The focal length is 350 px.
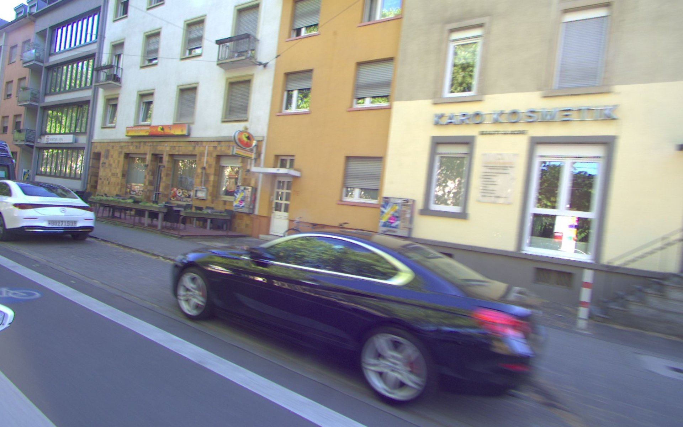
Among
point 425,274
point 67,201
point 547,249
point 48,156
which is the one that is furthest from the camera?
point 48,156

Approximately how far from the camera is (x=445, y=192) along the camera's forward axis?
967 cm

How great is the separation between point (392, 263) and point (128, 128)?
20.4 m

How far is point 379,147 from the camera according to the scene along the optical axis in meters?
11.4

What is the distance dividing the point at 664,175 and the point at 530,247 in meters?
2.85

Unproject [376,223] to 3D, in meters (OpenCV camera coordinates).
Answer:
(1.08, 0.03, 11.27)

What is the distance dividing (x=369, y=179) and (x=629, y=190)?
22.1ft

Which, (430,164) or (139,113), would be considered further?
(139,113)

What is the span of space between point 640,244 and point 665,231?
47 centimetres

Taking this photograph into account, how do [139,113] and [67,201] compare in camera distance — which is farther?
[139,113]

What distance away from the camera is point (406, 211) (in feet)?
31.7

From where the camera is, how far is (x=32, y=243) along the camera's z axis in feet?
28.5

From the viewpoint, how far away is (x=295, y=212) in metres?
13.0

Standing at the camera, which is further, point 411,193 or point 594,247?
point 411,193

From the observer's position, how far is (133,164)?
1963cm

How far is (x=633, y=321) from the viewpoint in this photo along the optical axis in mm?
6366

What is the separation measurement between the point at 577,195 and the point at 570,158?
415 centimetres

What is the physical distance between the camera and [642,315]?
629cm

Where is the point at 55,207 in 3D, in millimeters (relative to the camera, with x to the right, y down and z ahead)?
(-7069, -362, 8636)

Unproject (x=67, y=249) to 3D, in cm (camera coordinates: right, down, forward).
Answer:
(-656, 60, 836)

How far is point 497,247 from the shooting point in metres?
8.69

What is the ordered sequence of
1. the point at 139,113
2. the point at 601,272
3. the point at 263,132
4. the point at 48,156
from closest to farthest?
the point at 601,272, the point at 263,132, the point at 139,113, the point at 48,156

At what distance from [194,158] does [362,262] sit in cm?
1420
